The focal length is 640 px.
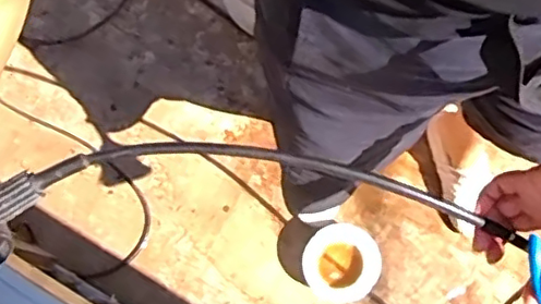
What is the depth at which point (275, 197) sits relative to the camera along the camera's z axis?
1.29 meters

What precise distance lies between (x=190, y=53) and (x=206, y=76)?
0.06 metres

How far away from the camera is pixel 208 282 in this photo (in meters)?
1.23

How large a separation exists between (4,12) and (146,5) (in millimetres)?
1011

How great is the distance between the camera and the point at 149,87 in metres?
1.33

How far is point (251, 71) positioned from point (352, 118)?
783 millimetres

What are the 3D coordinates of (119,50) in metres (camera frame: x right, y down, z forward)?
(-0.318, -0.213, 1.346)

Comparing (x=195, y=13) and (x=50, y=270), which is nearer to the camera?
(x=50, y=270)

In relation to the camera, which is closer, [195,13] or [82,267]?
[82,267]

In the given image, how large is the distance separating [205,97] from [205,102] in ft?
0.04

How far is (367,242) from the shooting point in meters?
1.26

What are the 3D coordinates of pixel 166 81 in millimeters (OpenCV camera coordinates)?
(-216, -147, 1330)

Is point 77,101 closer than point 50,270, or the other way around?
point 50,270

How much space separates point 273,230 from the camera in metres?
1.27

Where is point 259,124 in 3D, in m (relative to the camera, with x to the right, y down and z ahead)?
(-0.024, -0.057, 1.336)

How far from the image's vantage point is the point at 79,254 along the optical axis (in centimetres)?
122.1

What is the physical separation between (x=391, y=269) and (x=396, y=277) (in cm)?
1.8

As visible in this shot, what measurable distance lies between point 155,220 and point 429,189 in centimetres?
54.7

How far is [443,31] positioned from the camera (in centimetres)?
39.9

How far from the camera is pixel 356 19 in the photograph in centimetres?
42.8

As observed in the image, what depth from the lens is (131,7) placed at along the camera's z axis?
1351mm
